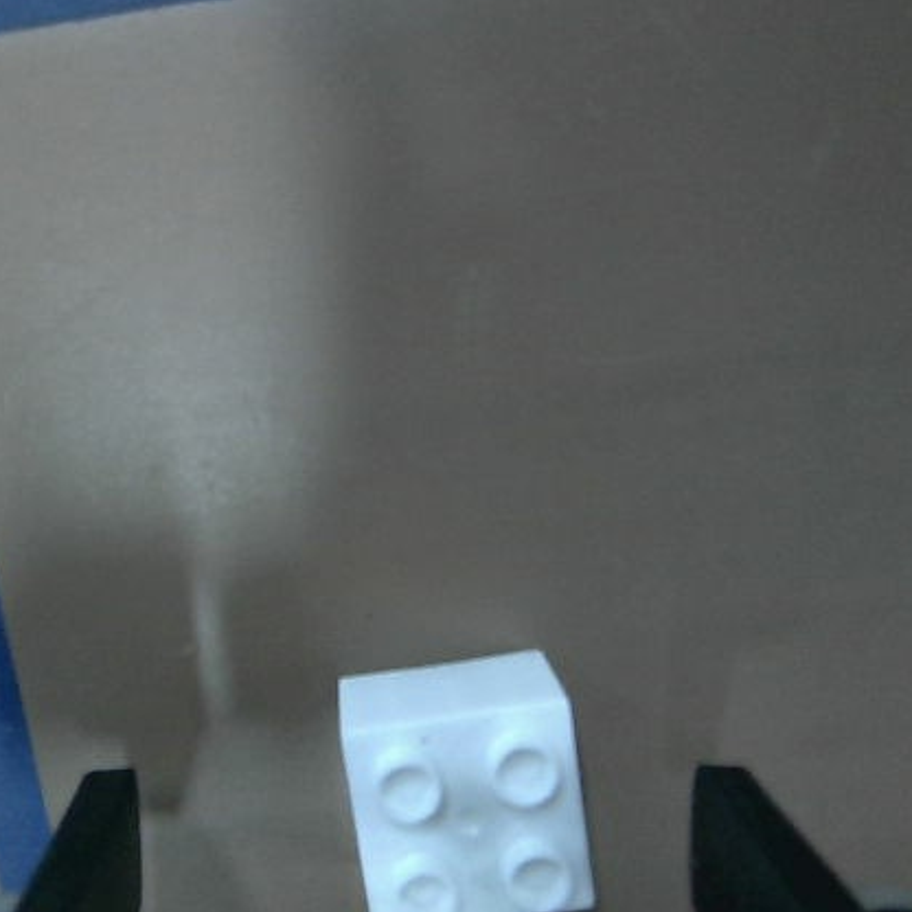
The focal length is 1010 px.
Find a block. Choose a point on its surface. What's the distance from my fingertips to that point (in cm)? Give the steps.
Where the fingertips would meet: at (421, 788), depth ≈ 16.0 cm
Block: at (470, 823), depth ≈ 14.6 cm
Ahead = object depth − fingertip depth = 14.6 − 16.0 = -1.4 cm
Right of the fingertips ≈ 0.6 cm
Down from the fingertips ≈ 0.0 cm
Total distance = √(ahead² + right² + down²) = √((-1.4)² + 0.6² + 0.0²) = 1.5 cm
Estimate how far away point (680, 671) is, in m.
0.161
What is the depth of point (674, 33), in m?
0.146
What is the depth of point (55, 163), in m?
0.149
